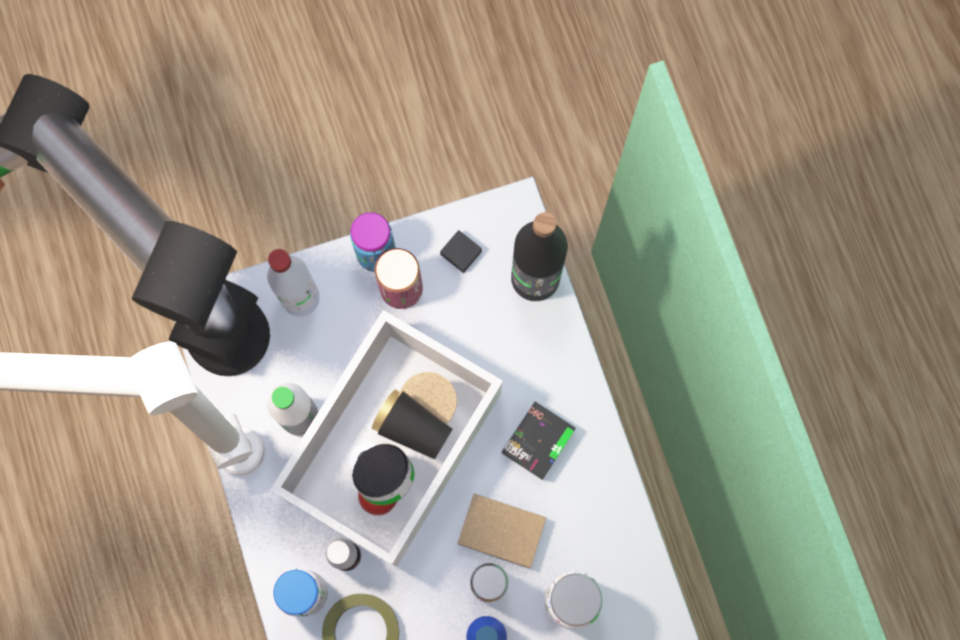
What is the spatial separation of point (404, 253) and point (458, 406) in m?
0.25

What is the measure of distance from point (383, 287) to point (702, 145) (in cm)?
112.4

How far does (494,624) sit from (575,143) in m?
1.27

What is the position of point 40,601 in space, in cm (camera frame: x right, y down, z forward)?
(-85.8, 54.9, 267.4)

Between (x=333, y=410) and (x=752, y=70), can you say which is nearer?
(x=333, y=410)

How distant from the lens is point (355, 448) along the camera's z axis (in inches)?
79.93

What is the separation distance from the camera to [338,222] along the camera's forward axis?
2.84 meters

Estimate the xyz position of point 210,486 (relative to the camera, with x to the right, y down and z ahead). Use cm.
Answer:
(-53.5, 33.1, 272.2)

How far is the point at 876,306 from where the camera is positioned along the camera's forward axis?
2801 mm

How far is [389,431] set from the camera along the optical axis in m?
1.93

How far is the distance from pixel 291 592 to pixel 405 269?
48.3 cm

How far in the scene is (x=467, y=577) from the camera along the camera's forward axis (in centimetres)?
201.3

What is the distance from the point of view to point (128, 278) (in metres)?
2.81

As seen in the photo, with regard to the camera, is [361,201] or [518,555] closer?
[518,555]

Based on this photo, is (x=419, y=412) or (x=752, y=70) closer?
(x=419, y=412)

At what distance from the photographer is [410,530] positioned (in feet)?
6.26

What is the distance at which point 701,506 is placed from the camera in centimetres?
251.9
